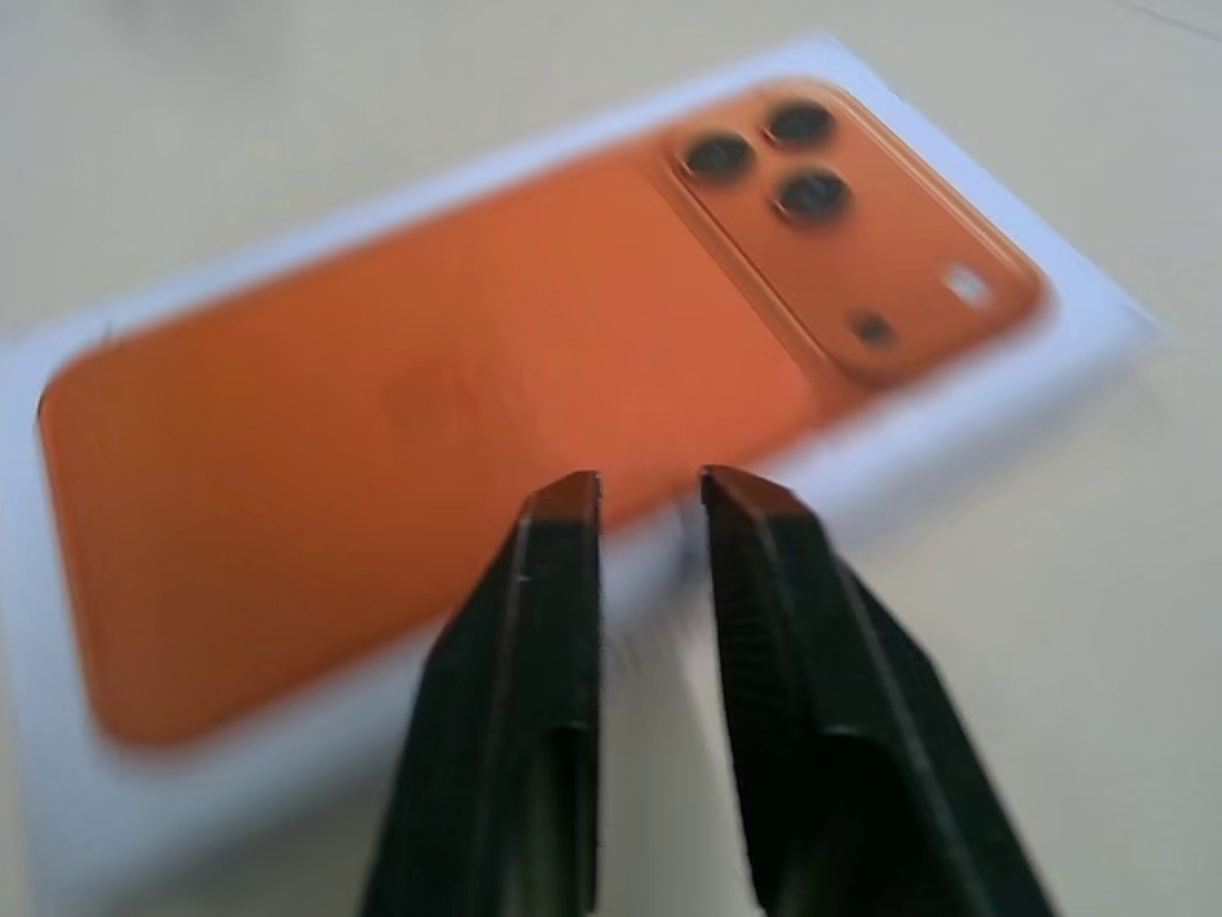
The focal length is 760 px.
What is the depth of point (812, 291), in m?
0.125
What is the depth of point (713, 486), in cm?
8.7
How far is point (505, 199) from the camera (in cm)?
13.9
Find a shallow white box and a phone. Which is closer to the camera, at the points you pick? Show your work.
Shallow white box: at (117, 816), depth ~ 8.6 cm
Phone: at (493, 352), depth ~ 11.7 cm
Compare the depths: 8.6 < 11.7
Closer to the camera: shallow white box
